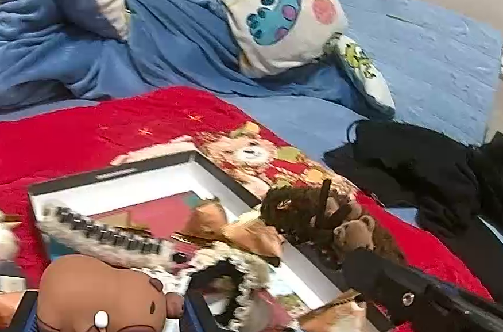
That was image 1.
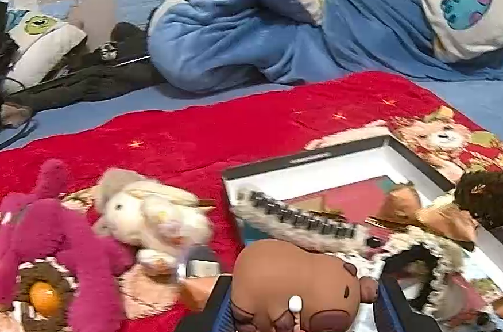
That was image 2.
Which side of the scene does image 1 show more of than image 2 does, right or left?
right
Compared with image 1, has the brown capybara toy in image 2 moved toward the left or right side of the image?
right
